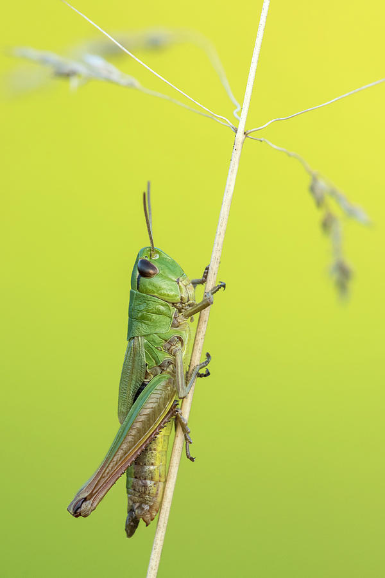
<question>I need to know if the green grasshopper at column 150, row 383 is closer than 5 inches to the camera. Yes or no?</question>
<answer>yes</answer>
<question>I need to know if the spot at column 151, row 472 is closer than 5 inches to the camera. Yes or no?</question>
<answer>yes</answer>
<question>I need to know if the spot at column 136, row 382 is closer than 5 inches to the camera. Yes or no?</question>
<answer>yes</answer>
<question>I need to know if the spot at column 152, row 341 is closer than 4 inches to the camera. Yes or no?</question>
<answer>yes</answer>
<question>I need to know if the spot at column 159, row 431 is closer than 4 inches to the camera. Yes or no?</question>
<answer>yes</answer>
